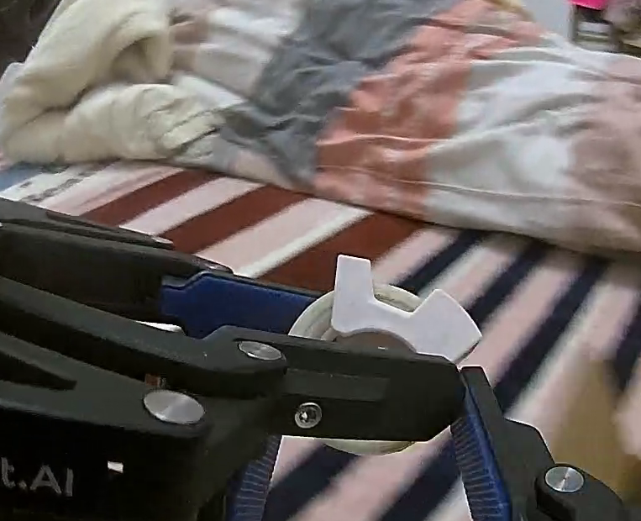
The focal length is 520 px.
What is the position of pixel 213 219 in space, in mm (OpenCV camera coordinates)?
(-128, -48, 612)

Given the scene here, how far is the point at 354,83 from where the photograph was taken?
64.8 centimetres

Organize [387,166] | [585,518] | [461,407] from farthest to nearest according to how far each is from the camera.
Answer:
[387,166]
[461,407]
[585,518]

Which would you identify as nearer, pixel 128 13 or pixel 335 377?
pixel 335 377

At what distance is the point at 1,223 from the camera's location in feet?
0.325

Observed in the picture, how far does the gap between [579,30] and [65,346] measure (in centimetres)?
285.4

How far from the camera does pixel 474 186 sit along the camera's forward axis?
1.789ft

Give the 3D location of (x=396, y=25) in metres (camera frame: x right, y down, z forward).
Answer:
(0.108, -0.347, 0.707)

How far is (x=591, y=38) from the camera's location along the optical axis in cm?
223.0

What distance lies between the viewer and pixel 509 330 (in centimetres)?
43.4

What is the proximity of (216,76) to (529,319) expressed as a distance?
598mm

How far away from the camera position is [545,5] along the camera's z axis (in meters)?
2.576

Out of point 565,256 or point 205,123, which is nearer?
point 565,256

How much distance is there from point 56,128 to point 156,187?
24.2 cm

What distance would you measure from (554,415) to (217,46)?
71.3 cm

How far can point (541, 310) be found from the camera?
0.453 meters

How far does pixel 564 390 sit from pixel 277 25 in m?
0.670

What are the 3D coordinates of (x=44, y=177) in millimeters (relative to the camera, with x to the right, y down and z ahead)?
(-446, -129, 742)

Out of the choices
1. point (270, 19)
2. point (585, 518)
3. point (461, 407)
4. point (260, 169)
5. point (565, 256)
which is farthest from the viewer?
point (270, 19)

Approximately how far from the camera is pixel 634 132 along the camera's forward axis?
1.487 ft

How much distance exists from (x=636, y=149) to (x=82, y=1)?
2.704ft

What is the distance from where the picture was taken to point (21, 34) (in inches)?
3.37

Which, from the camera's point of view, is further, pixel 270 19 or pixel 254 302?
pixel 270 19
